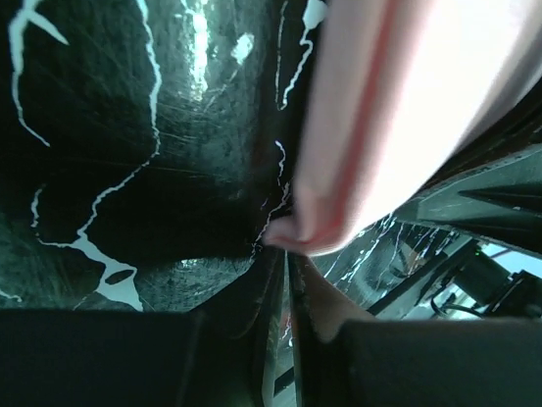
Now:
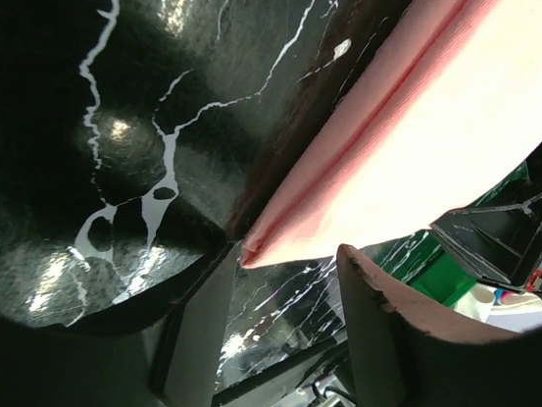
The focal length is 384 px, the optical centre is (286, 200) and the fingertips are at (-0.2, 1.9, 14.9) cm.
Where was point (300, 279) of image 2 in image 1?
[358, 243]
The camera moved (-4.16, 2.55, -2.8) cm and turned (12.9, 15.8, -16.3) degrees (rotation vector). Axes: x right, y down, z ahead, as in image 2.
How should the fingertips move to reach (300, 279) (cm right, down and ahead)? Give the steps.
Same point in image 1: (358, 243)
Lens distortion: small
Without the rotation = (358, 243) rotated by (-12.9, -15.8, 16.3) degrees = (225, 337)
Shift in x = 225 − 300 = -75 px
Pixels from centre = 225 − 286 = -61 px
Depth = (focal length × move right − pixels from centre × move ahead) ÷ shift = (384 × (-4.16) − (-61) × (-2.8)) ÷ (-75) = (-1597.44 − 170.8) ÷ (-75) = -1768.24 ÷ (-75) = 23.6 cm
Right of the camera = (x − centre x) × depth ÷ focal length = (300 − 286) × 23.6 ÷ 384 = 0.9 cm
Down from the camera = (y − centre y) × depth ÷ focal length = (279 − 200) × 23.6 ÷ 384 = 4.9 cm
From the fingertips = (right, down, depth) − fingertips = (0.9, 4.9, 23.6) − (-0.2, 1.9, 14.9) = (1.1, 3.0, 8.7) cm
Between the fingers? no
